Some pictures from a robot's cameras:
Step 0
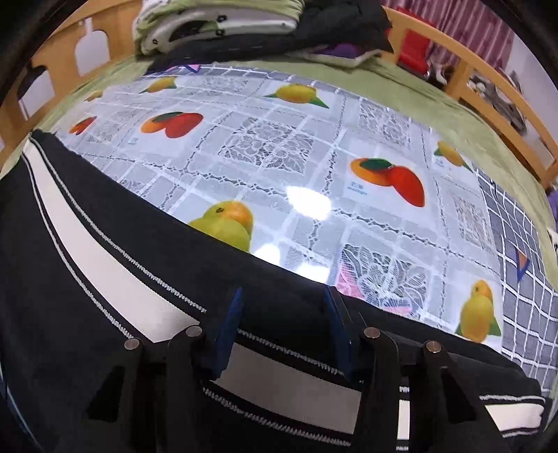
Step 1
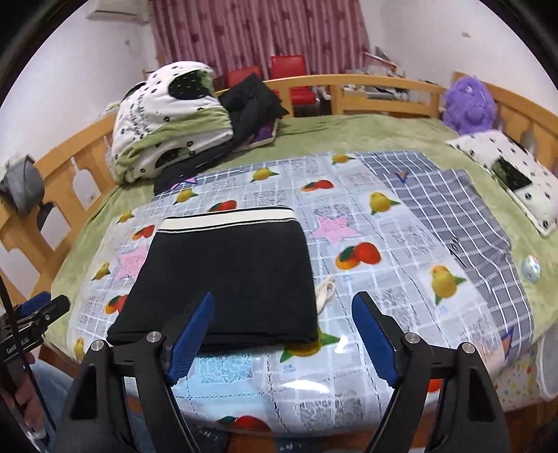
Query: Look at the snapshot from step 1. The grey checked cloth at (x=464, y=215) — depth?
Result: approximately 37.9 cm
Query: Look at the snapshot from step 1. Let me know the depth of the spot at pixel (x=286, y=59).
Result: approximately 165.4 cm
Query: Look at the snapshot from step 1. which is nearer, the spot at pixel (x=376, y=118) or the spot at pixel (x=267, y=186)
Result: the spot at pixel (x=267, y=186)
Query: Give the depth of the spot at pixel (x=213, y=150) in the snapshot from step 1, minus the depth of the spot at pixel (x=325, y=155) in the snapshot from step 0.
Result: 54.6 cm
